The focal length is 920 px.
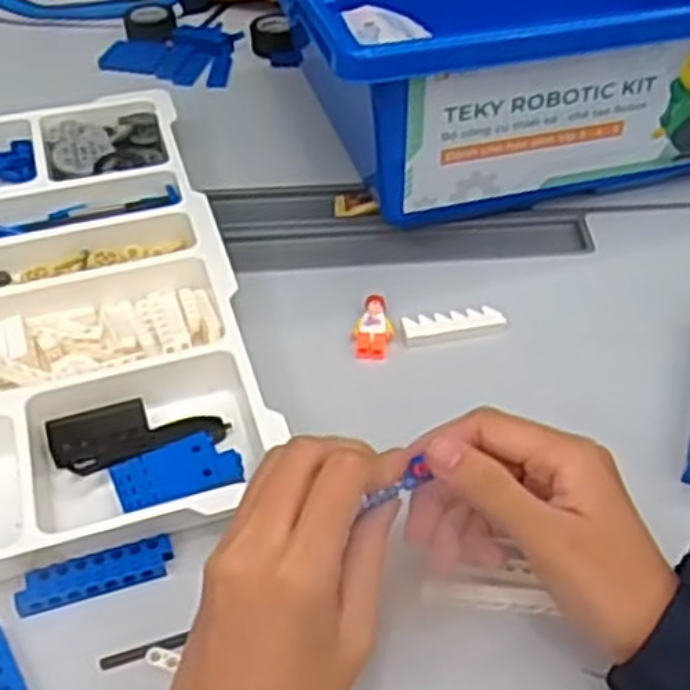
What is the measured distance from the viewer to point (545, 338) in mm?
518

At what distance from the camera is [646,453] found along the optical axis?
0.46m

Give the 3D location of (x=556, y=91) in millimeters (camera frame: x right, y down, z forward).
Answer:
(125, -149, 535)

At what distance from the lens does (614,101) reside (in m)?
0.55

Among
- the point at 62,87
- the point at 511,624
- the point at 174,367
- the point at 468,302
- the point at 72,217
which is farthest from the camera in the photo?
the point at 62,87

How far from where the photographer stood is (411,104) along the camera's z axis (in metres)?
0.51

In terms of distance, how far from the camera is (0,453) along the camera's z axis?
1.487 feet

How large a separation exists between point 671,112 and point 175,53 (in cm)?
41.2

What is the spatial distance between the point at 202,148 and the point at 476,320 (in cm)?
26.0

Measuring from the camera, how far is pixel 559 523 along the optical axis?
0.34m

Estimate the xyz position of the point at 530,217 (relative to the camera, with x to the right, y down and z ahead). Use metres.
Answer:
(0.124, -0.085, 0.606)

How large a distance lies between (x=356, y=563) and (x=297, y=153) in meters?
0.39

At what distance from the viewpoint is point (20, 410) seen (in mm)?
458

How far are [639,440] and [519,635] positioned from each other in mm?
129

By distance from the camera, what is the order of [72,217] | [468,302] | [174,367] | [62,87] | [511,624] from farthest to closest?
1. [62,87]
2. [72,217]
3. [468,302]
4. [174,367]
5. [511,624]

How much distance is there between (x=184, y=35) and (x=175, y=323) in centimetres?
37.6

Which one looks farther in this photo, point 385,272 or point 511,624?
point 385,272

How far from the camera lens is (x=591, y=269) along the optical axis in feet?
1.84

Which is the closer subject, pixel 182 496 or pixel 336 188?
pixel 182 496

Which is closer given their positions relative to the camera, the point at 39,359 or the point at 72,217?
the point at 39,359

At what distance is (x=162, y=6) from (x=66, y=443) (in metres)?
0.49

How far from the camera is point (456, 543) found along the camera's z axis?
1.272 ft

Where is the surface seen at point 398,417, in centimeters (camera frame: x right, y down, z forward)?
(2.9, 3.9, 48.7)
